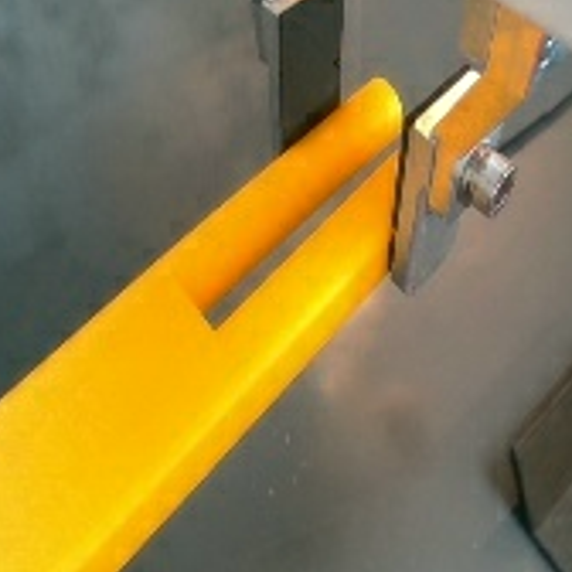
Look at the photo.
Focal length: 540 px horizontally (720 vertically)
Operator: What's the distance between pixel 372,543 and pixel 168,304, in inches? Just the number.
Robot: 6.9
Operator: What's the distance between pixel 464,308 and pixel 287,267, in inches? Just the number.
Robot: 8.6
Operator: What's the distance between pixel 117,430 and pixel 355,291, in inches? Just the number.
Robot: 2.4
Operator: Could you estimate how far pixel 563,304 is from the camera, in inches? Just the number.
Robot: 12.7
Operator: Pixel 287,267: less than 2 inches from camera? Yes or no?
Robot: no
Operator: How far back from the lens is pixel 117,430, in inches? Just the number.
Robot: 4.4
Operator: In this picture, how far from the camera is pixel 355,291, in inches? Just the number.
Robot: 5.4
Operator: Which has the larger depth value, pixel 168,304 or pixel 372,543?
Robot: pixel 372,543
